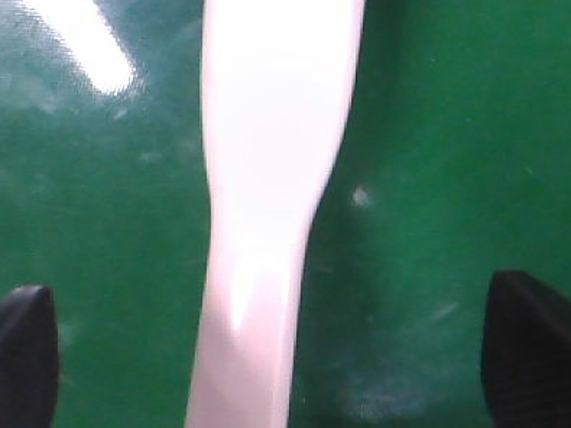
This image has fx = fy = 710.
In the wrist camera frame, the gripper points at the broom located at (281, 46) by going up.
The TCP must translate sideways to align with the broom located at (281, 46), by 0.4 cm to the right.
